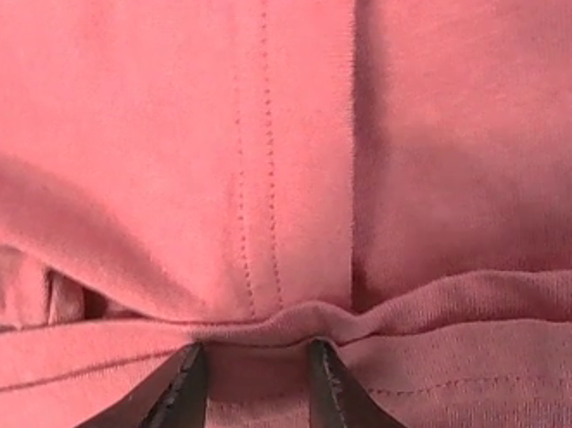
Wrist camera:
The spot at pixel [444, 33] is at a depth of 12.0 cm.
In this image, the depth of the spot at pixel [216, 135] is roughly 13.3 cm.
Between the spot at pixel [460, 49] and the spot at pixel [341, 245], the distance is 4.1 cm.
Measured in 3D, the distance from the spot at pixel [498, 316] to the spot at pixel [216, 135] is 6.4 cm.
